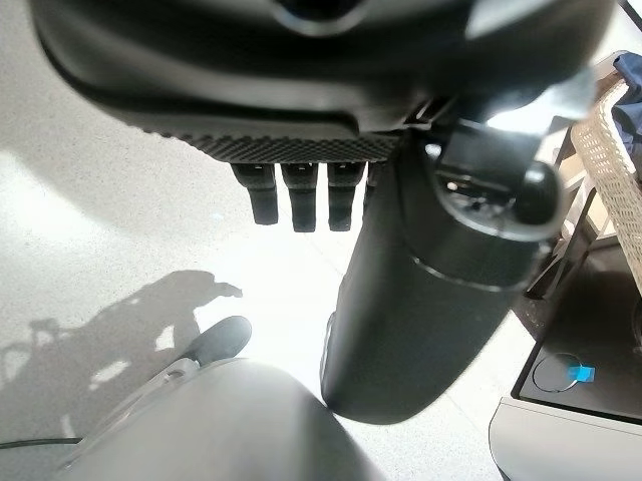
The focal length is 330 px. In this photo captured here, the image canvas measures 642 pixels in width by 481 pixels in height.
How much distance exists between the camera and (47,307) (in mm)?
507

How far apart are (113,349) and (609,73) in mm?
916

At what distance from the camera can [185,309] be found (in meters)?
0.576

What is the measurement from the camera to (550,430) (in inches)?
25.22

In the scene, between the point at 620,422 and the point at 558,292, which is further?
the point at 558,292

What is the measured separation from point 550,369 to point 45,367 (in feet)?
3.212

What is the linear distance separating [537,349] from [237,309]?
0.735m

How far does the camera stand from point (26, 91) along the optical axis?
57.8cm

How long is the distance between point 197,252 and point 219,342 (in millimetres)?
168

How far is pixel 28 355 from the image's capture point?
49.1 cm

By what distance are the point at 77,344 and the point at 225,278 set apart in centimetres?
24.0

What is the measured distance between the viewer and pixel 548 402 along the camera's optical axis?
2.282 ft

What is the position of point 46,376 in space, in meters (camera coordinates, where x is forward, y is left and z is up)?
(0.495, 0.430, -0.213)

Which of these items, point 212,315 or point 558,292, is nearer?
point 212,315

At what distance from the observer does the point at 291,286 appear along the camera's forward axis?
2.148 ft

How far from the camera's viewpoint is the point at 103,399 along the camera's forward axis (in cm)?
51.5

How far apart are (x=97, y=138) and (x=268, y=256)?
0.376 meters

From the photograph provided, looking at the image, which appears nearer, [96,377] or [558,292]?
[96,377]

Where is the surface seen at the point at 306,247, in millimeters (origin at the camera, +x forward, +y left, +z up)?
(686, 49, -23)

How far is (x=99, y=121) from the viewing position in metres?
0.605

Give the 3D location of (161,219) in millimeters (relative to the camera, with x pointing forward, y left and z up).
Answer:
(598, 308, 30)
